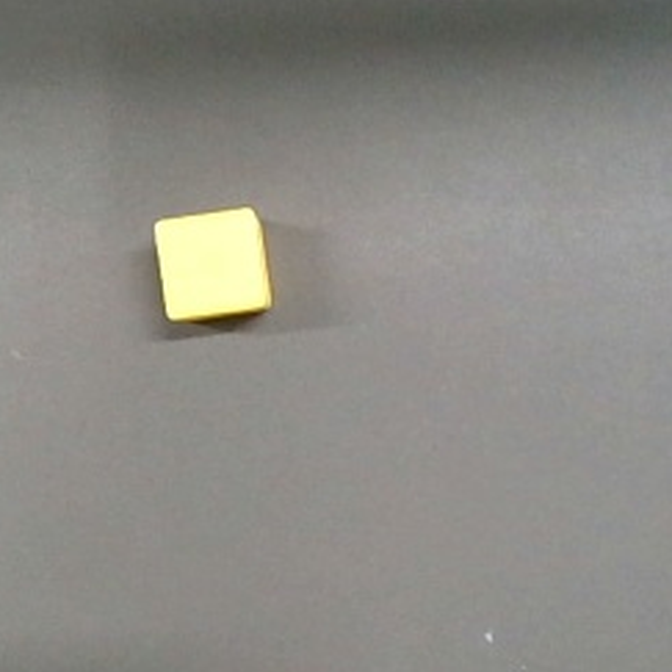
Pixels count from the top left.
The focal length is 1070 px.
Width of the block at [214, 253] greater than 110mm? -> No.
